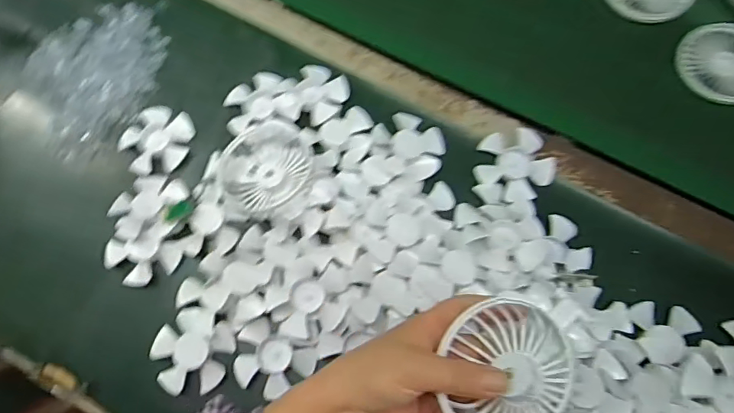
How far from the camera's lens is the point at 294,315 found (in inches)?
17.39

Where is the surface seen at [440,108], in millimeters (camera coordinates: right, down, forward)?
(75, -100, 524)

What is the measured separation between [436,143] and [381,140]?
0.056 m

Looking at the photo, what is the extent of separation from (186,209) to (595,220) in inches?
18.55

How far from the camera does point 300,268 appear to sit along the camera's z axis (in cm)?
46.8

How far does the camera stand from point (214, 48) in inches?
21.92

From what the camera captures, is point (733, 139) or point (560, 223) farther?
point (733, 139)

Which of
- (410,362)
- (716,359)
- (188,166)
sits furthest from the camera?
(188,166)

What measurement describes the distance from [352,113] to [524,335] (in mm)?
277

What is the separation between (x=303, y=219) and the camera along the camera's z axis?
18.42 inches

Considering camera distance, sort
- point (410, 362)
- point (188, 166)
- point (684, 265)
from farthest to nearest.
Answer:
point (188, 166), point (684, 265), point (410, 362)

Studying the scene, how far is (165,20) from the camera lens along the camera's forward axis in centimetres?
57.2

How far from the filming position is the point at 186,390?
0.449 m

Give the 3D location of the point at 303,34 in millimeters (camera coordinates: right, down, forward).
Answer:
(-71, -190, 565)

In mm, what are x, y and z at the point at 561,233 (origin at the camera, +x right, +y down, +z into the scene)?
(177, 25, 466)

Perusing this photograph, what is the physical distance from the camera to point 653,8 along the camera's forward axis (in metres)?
0.550

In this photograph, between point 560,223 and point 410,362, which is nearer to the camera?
point 410,362

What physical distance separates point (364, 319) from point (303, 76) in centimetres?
26.0

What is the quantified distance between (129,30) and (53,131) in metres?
0.137

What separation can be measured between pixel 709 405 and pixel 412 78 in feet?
1.275

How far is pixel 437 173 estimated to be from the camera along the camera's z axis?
1.618 ft

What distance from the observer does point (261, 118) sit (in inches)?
20.48

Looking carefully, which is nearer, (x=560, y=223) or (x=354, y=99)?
(x=560, y=223)
